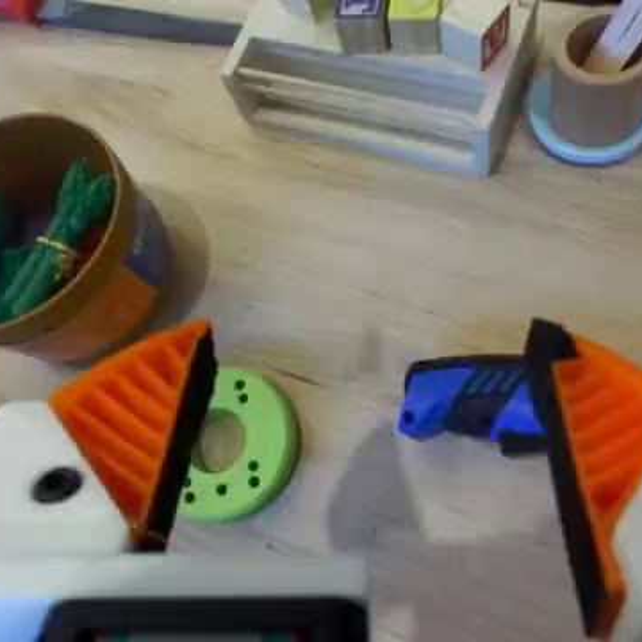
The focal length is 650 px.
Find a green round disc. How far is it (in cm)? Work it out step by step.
Position in the image: (227, 493)
Opposite edges: (226, 520), (267, 381)
Size in the image = √((267 − 226)² + (520 − 381)²) = 145 px
Physical size ≈ 8.0 cm
Distance = focal length × physical size / size in the image = 650 × 8.0 / 145 = 35.9 cm
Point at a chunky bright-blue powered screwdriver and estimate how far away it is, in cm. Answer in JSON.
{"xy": [464, 391], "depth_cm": 34.3}
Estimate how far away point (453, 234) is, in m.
0.419
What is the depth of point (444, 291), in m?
0.406
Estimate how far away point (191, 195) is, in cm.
46.5
